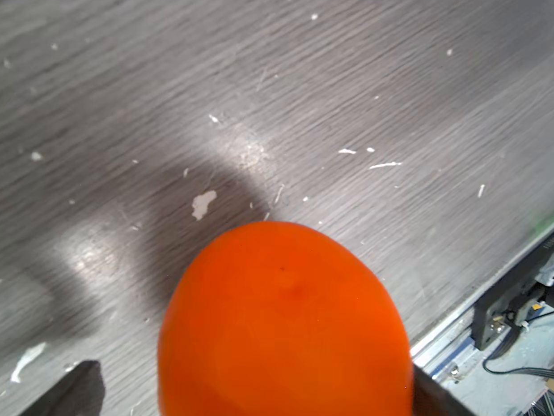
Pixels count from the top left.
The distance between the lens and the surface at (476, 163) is 0.19 m.
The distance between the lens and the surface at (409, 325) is 0.23 m.
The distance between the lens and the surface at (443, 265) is 0.22 m.
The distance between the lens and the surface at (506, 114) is 0.18 m.
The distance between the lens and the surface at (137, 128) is 0.08 m.
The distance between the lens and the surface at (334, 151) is 0.12 m.
